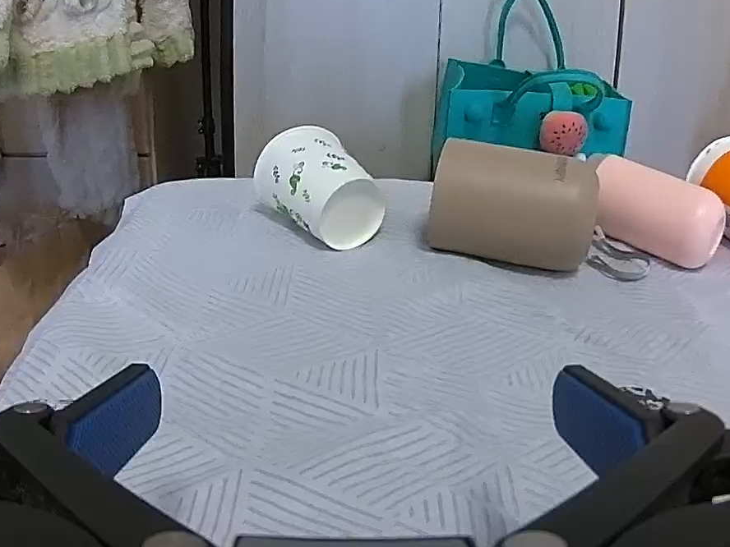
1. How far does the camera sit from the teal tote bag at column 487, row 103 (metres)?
0.849 m
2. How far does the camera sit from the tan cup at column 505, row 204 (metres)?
0.371 m
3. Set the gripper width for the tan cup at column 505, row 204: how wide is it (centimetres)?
7.2 cm
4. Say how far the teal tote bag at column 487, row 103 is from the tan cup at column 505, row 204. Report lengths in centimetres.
51.4 cm
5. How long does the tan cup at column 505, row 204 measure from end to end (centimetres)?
10.5 cm
